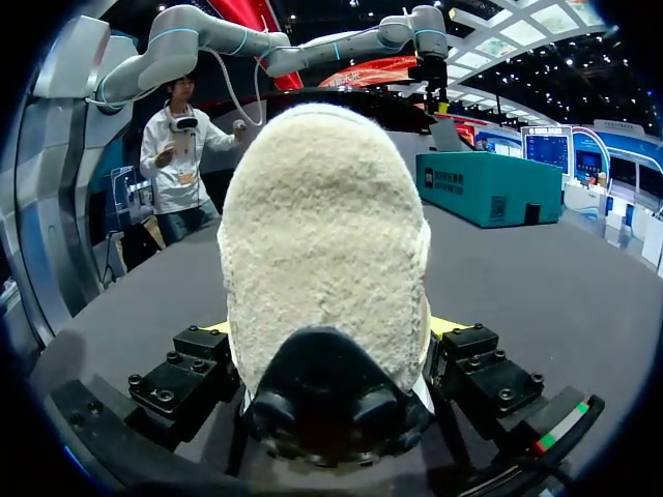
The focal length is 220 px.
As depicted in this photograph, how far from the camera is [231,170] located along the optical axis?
234.1 centimetres

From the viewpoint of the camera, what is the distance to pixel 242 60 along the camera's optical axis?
2.348m

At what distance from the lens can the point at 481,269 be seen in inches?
8.22

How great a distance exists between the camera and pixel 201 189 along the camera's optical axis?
3.715 feet

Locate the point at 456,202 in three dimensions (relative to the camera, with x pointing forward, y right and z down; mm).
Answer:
(429, 264, -80)

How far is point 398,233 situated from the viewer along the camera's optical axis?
6.0cm

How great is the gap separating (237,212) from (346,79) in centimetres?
370.1

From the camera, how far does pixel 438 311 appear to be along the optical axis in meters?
0.157

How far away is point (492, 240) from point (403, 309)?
1.051 ft

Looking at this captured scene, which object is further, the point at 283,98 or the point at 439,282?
the point at 283,98

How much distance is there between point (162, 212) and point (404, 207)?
135.9cm

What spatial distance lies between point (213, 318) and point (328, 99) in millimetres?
2669

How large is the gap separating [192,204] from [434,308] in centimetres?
132.5

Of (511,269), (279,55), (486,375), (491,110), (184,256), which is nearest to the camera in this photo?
(486,375)

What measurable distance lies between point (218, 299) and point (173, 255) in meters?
0.206

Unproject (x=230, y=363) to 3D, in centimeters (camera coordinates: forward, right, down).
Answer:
(7.2, -4.4, 5.1)

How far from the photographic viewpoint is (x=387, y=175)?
61mm

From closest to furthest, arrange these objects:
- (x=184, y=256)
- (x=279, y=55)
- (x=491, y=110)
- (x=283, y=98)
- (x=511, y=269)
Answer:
(x=511, y=269)
(x=184, y=256)
(x=279, y=55)
(x=283, y=98)
(x=491, y=110)

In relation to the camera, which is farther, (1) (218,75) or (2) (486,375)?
(1) (218,75)

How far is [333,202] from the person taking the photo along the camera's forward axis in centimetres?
5.8

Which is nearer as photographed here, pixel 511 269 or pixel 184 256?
pixel 511 269

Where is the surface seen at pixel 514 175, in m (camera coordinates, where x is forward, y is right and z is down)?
(0.304, 0.338, -0.120)

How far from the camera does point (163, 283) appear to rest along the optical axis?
0.703 feet
